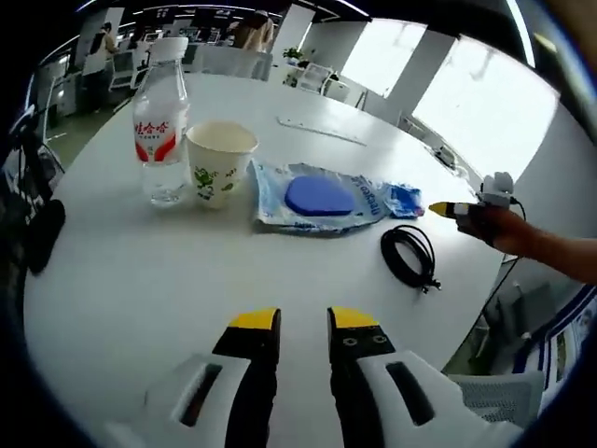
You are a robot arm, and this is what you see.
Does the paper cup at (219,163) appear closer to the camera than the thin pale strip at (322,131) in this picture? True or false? True
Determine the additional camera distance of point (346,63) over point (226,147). 3014 millimeters
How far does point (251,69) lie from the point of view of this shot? 781 millimeters
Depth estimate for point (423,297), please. 231 millimeters
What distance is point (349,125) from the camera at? 651 millimeters
